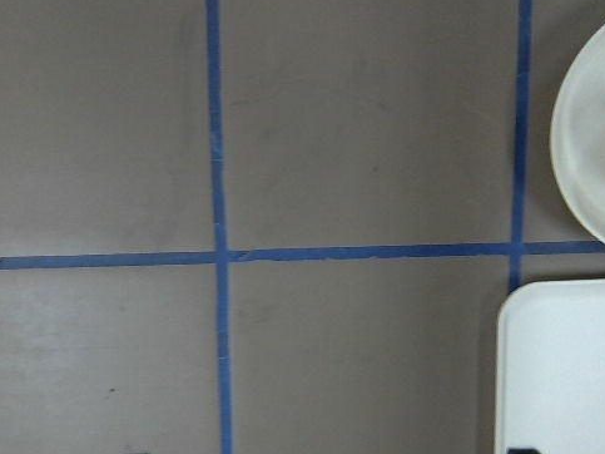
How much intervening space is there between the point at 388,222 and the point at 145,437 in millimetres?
271

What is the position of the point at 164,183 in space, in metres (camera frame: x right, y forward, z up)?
(-0.109, 0.458, 0.034)

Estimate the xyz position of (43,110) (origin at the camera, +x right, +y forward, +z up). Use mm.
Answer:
(-200, 448, 89)

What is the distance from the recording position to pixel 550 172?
0.471 m

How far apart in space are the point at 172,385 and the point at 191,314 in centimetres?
6.4

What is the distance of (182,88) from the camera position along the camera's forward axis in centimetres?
45.0

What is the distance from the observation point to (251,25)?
0.447m

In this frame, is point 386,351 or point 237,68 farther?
point 386,351

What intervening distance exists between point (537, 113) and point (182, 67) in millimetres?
278

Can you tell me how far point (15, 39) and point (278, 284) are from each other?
0.275 metres

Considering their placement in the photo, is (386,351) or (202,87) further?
(386,351)

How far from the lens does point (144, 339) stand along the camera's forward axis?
0.472 meters

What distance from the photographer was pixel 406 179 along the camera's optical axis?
46.6cm

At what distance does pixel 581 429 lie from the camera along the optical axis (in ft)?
1.626

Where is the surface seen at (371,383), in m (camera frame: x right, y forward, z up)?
(0.058, 0.484, -0.131)

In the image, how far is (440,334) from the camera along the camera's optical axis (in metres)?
0.482

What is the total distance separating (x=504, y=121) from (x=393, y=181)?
97 mm

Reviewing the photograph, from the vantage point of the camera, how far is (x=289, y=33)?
44.9cm

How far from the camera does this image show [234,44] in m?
0.449

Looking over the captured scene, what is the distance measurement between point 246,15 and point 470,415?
0.371 m
